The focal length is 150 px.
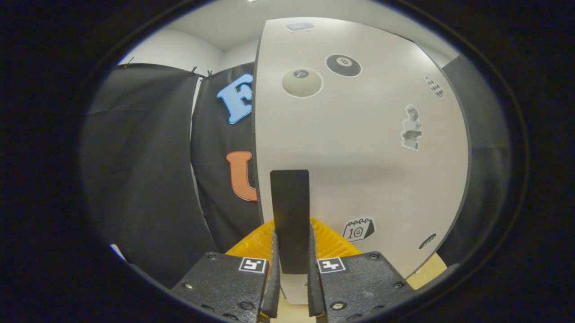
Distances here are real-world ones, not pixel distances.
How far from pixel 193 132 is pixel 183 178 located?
369mm

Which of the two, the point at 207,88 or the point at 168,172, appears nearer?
the point at 168,172

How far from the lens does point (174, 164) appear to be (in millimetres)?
658

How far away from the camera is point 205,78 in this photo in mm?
810

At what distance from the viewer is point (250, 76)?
78.0cm

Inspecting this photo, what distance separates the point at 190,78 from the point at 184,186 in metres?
0.903

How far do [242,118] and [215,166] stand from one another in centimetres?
37.9

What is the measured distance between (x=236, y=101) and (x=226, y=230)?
3.234 feet

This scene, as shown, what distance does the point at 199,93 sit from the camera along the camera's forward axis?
0.798 metres

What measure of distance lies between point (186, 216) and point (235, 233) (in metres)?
0.351

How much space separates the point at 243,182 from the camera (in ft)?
2.636

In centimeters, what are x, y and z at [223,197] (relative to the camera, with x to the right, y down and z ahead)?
(-42.5, 24.8, 81.3)

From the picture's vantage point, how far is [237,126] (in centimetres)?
81.2

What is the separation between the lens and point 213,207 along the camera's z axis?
32.03 inches

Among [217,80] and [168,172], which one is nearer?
[168,172]

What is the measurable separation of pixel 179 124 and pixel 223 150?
0.388 metres

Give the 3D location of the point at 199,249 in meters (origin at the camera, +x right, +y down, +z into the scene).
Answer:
(-0.652, 0.703, 0.671)

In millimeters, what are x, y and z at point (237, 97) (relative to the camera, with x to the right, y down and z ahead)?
(-354, -491, 803)

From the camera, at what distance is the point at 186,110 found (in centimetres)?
71.6

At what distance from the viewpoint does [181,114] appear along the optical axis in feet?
2.256
